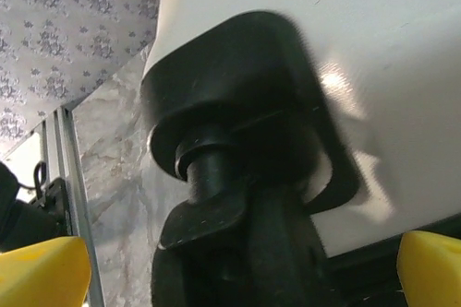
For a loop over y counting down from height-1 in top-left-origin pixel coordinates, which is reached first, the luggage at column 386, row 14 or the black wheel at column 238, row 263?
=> the black wheel
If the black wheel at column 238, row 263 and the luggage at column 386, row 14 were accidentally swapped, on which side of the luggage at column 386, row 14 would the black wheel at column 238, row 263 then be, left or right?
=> right
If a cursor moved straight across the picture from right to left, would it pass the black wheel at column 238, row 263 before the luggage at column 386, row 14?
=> no
